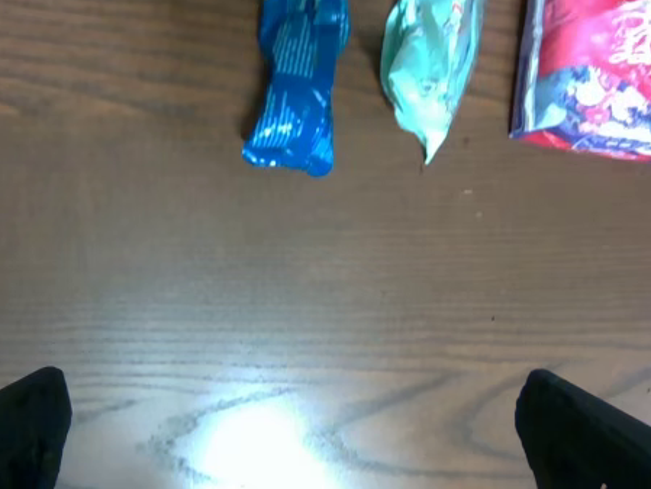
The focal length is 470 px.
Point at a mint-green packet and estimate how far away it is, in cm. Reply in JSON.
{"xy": [437, 15], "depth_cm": 27.9}
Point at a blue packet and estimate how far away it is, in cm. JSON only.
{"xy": [305, 31], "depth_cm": 27.4}
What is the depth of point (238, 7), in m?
0.296
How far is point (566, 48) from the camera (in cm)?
28.2
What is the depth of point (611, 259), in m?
0.347
